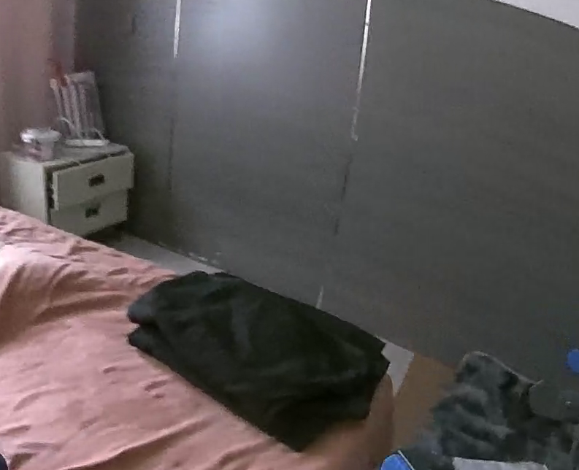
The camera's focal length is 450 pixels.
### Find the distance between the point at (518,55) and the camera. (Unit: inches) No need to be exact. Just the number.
41

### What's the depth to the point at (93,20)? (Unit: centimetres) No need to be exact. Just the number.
162

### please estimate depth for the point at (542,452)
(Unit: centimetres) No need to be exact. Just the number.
101

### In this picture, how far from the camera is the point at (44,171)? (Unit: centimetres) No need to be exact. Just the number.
134

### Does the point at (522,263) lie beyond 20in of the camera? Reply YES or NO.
YES

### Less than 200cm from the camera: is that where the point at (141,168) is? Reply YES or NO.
YES

